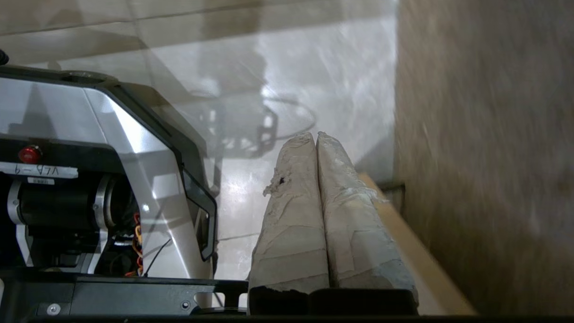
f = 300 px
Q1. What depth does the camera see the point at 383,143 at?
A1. 31.0 in

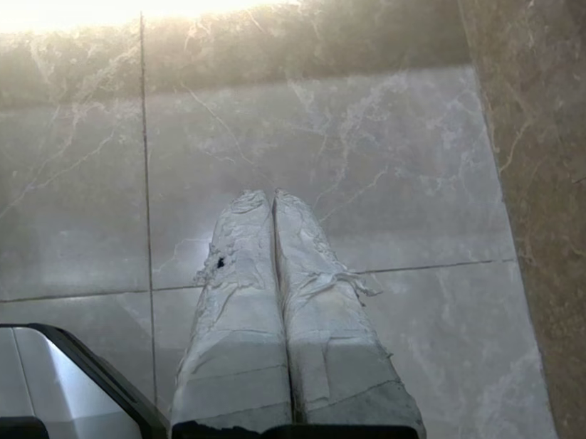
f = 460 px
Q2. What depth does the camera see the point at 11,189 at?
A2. 26.4 in

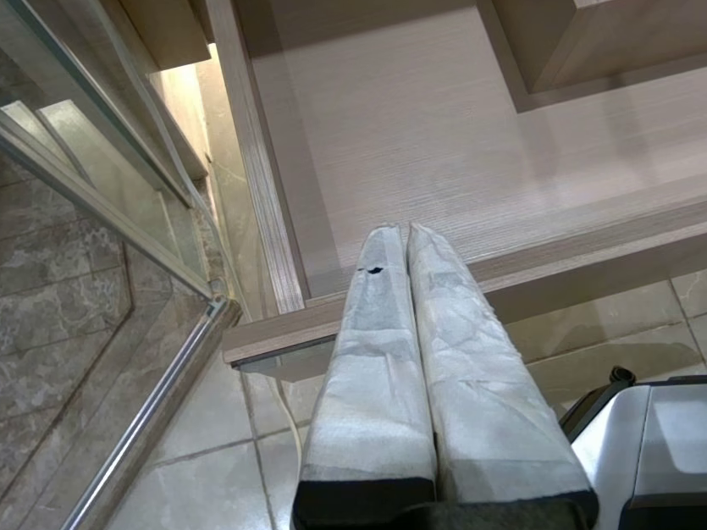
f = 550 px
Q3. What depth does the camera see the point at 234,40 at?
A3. 15.3 in

